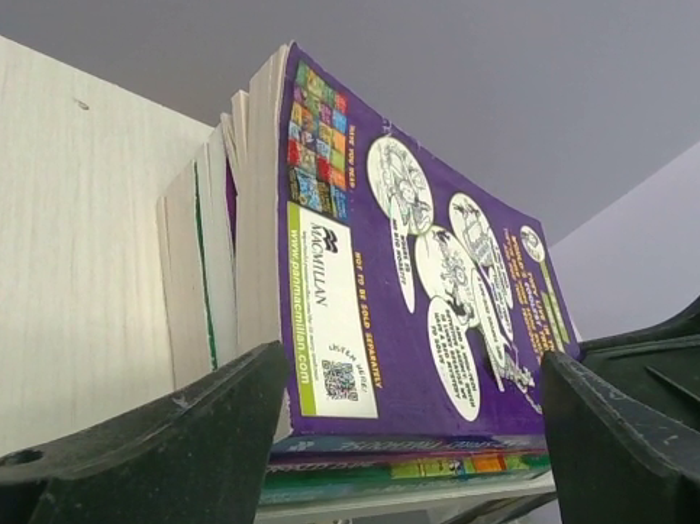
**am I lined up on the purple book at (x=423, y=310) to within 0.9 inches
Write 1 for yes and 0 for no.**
0

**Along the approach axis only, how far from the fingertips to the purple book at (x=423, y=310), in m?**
0.050 meters.

